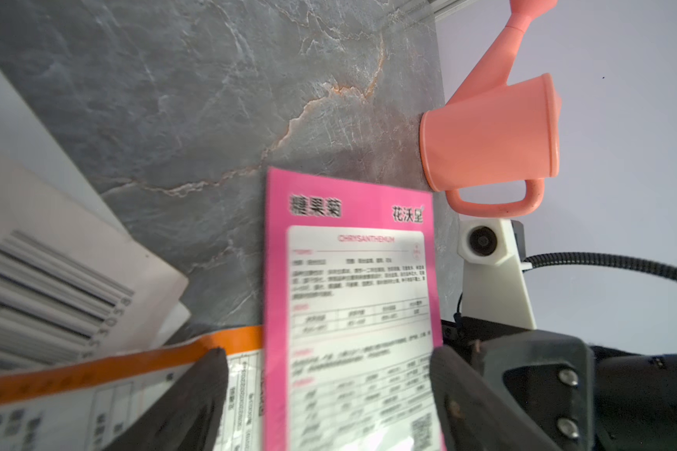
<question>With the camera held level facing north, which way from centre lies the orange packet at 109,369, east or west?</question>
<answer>west</answer>
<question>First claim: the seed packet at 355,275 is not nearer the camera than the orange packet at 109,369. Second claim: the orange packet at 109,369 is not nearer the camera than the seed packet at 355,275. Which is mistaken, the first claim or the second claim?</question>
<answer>the second claim</answer>
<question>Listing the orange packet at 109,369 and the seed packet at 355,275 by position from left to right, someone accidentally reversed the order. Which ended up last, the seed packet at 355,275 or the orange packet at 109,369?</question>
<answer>the orange packet</answer>
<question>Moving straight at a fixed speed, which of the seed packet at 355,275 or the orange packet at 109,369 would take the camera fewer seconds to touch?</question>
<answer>the orange packet</answer>
